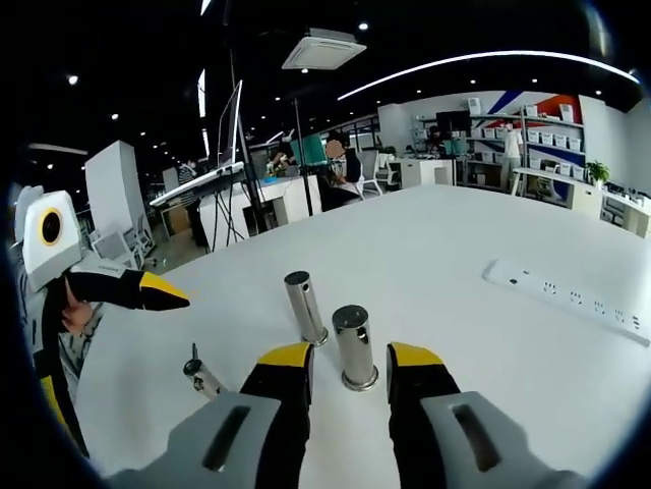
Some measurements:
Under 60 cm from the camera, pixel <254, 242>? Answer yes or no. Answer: Yes.
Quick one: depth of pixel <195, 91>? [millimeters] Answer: 2238
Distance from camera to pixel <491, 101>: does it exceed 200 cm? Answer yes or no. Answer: Yes.
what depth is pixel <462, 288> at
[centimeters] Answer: 20.6
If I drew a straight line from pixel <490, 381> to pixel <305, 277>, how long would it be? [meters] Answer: 0.158
